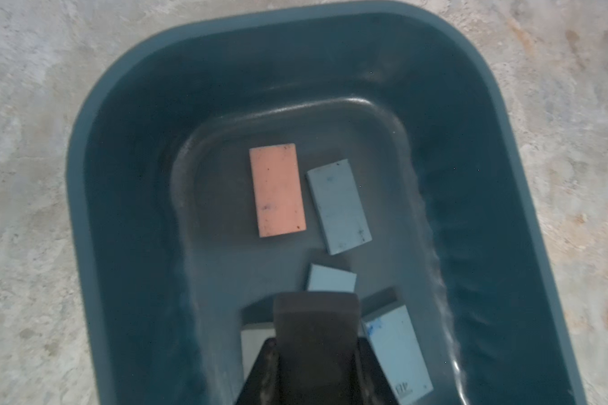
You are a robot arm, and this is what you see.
What's the actual width across the salmon eraser seen at [278, 188]? Give it in mm. No need to be exact. 24 mm
Between the dark eraser seen at [313, 315] and the blue eraser seen at [337, 207], which is nearer the lens? the dark eraser
Edge to edge, how wide is the blue eraser seen at [337, 207]? Give it in mm. No need to be exact. 25 mm
